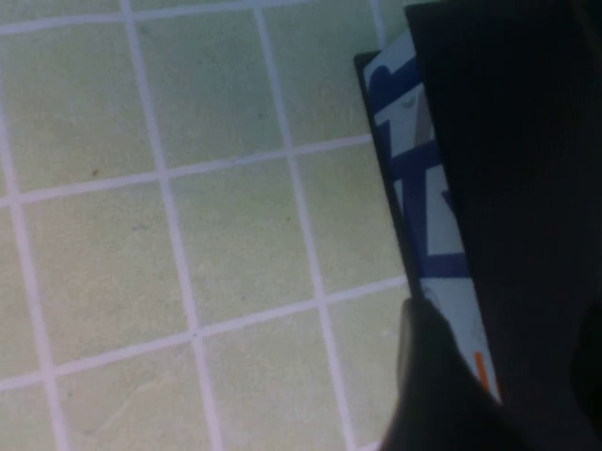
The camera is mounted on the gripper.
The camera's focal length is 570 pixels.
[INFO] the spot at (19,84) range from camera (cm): 16.2
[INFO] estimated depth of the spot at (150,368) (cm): 16.3
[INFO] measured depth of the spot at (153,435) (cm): 16.2
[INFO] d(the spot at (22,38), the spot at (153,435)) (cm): 11.9
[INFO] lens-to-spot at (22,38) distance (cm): 16.3
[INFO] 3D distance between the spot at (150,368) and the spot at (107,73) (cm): 8.7
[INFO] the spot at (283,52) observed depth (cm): 18.5
